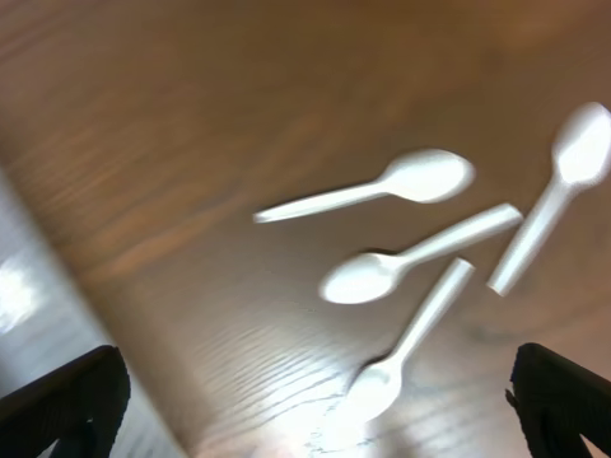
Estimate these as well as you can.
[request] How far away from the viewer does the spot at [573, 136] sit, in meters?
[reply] 0.326
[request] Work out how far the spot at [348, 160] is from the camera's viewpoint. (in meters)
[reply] 0.331
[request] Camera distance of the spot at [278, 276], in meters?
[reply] 0.343
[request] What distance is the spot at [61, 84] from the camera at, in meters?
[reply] 0.326
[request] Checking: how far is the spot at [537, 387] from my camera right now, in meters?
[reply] 0.084
